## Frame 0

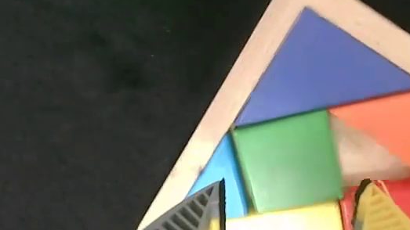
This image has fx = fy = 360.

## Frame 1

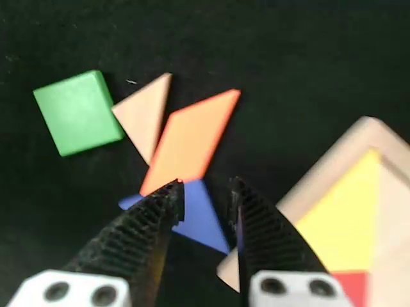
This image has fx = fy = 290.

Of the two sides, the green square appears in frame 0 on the right.
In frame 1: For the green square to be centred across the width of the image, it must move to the right.
